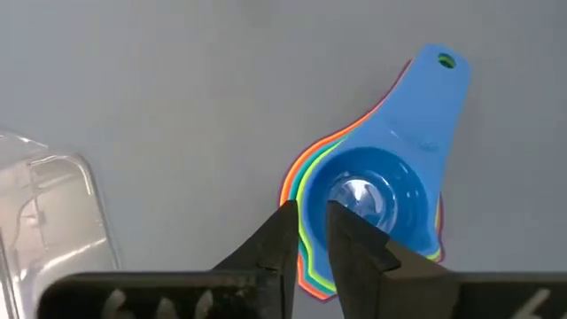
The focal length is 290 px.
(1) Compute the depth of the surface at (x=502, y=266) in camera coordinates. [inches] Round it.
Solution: 7 inches
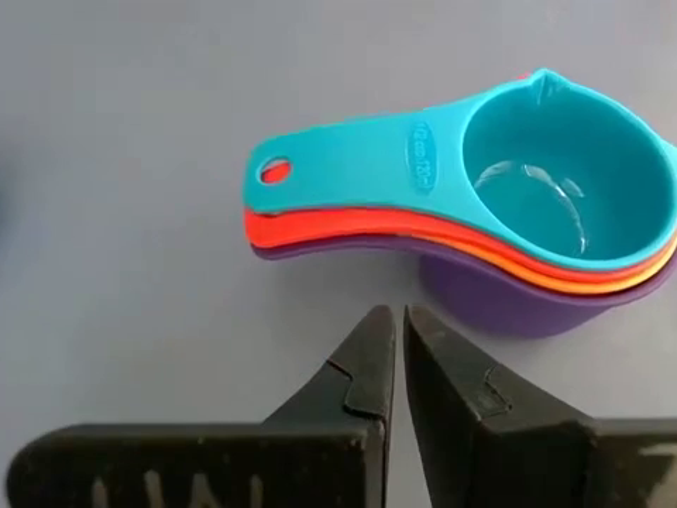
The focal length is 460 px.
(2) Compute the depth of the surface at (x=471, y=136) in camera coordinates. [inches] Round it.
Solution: 6 inches
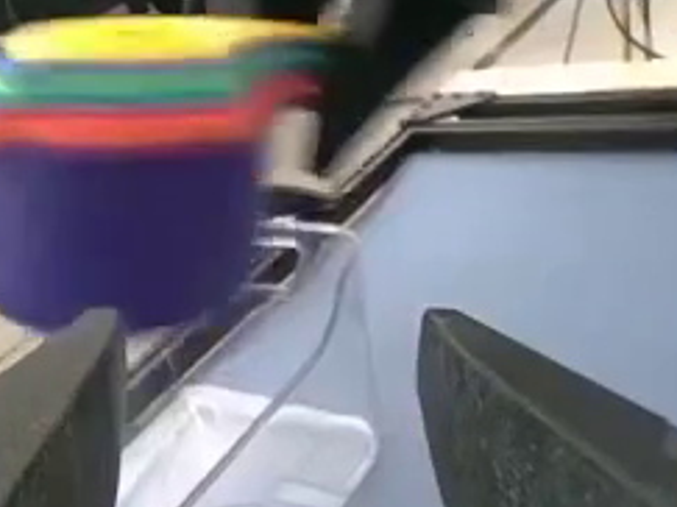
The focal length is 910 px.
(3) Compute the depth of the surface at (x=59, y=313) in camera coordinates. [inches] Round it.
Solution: 7 inches
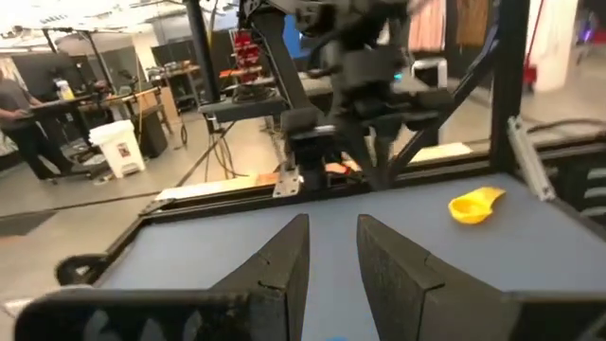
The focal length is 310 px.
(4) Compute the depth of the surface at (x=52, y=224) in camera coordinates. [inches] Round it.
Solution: 112 inches
